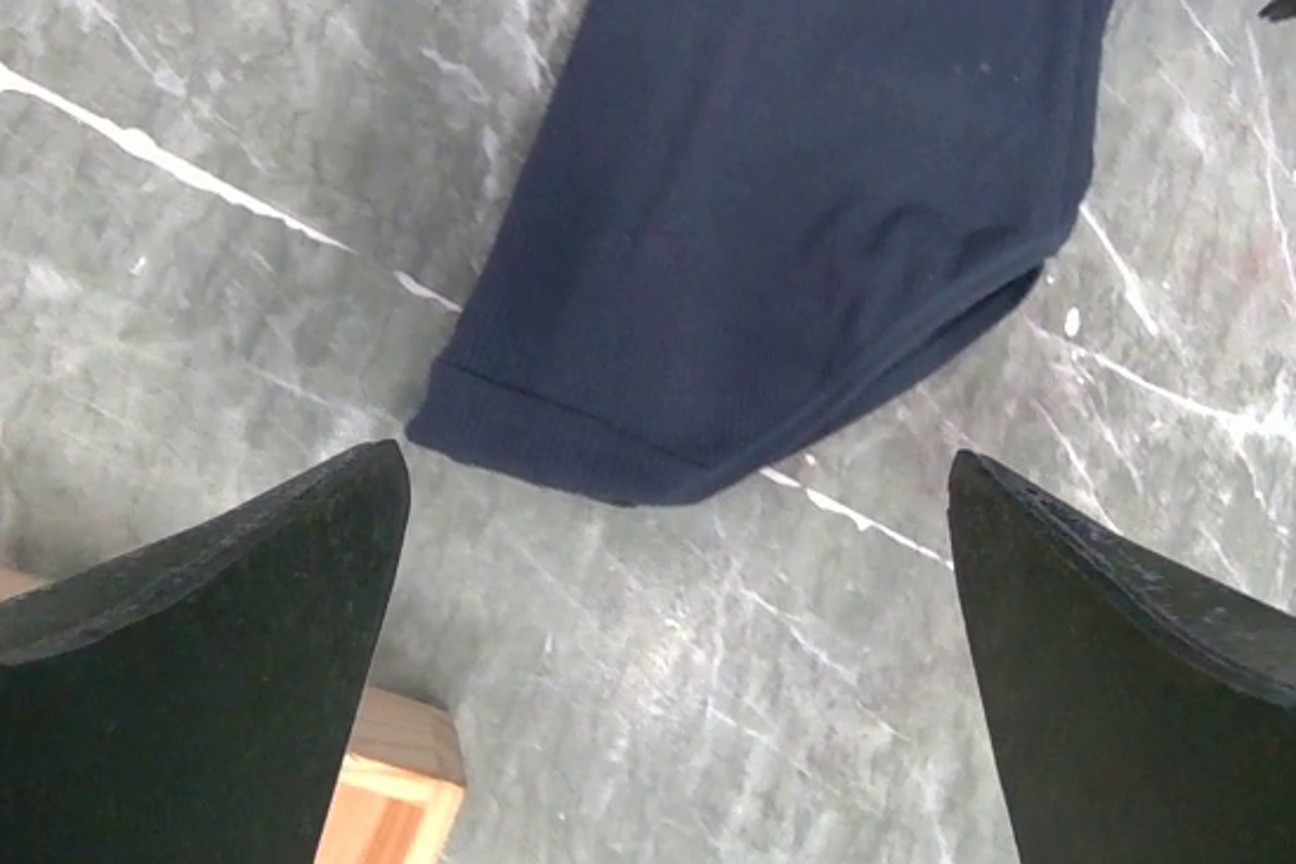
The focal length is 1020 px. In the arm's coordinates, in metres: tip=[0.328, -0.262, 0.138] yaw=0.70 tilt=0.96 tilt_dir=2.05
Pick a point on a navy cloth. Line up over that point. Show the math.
Navy cloth: at (810, 164)
Where the gripper would land: (555, 438)
Gap right in the image ≈ 0.070 m
Gap up in the image ≈ 0.076 m
Image right, in the arm's axes = (cos(yaw), sin(yaw)) = (cos(0.70), sin(0.70)) = (0.765, 0.644)
Image up, in the arm's axes = (-sin(yaw), cos(yaw)) = (-0.644, 0.765)
Move = gap right × image right + gap up × image up = 0.070 × (0.765, 0.644) + 0.076 × (-0.644, 0.765) = (0.005, 0.103) m
Goal = tip + move = (0.328, -0.262) + (0.005, 0.103) = (0.333, -0.159) m
Length of the move = √(0.005² + 0.103²) = 0.103 m
Lined up already (within 0.02 m)? 0.103 ≥ 0.02, so no
